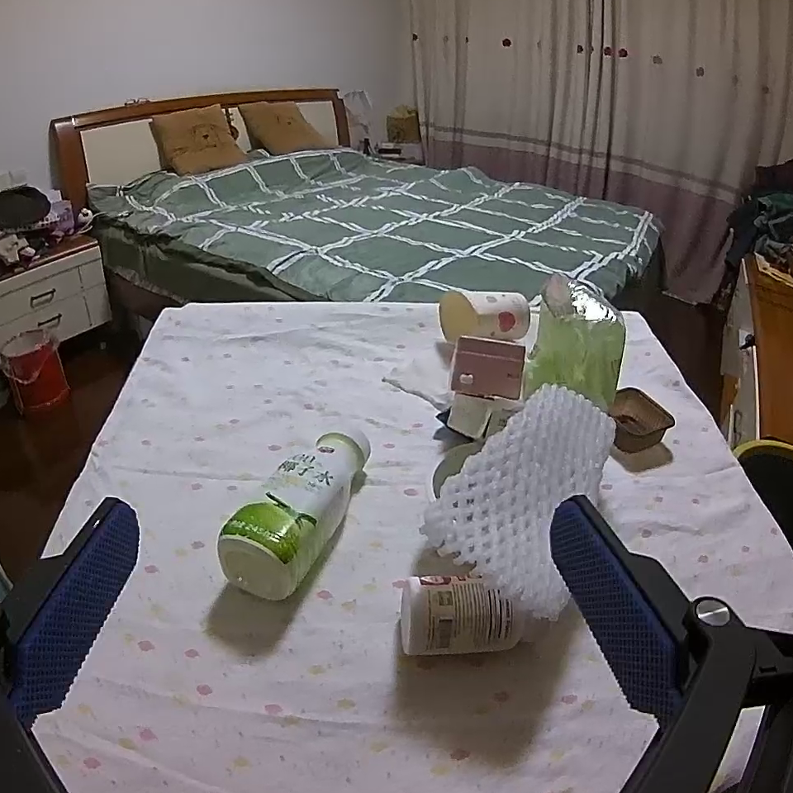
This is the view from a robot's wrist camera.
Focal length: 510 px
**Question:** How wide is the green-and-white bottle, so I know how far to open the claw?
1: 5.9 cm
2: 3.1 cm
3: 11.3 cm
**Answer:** 1

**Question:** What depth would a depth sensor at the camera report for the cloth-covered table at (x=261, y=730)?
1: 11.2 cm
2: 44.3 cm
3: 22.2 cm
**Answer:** 3

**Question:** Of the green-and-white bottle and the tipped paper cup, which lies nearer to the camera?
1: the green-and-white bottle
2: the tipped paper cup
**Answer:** 1

